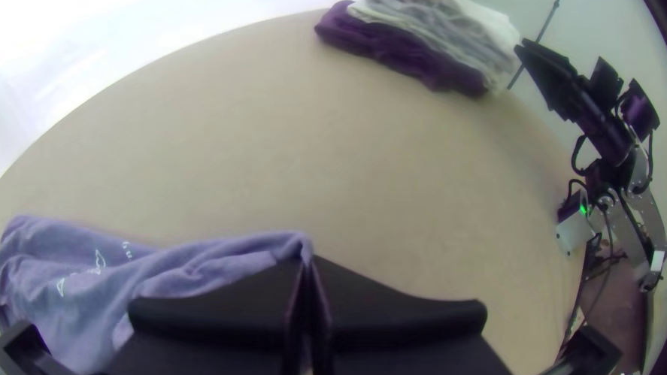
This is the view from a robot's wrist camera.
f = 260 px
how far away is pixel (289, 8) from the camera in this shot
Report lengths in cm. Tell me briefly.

58.2 centimetres from the camera.

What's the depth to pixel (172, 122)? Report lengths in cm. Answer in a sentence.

The camera is 26.9 centimetres from pixel (172, 122).

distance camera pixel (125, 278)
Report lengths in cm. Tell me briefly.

Looks like 15.5 centimetres.

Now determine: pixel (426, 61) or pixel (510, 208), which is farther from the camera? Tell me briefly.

Pixel (426, 61).

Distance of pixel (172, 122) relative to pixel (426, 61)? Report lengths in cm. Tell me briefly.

38.3 centimetres

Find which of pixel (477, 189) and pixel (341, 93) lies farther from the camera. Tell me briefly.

Farther: pixel (341, 93)

